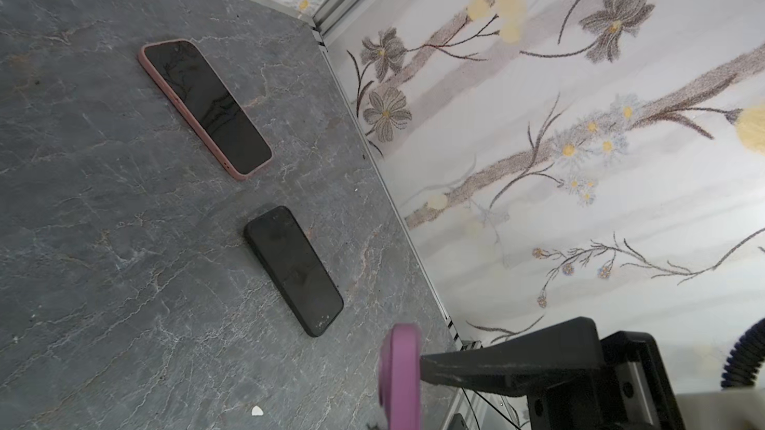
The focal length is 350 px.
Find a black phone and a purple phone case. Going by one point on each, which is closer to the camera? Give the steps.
Black phone: at (293, 269), depth ≈ 42.0 cm
Purple phone case: at (400, 377), depth ≈ 8.5 cm
Compare the depths: 8.5 < 42.0
Closer: purple phone case
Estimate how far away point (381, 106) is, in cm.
73.9
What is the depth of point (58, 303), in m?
0.245
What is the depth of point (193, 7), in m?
0.438
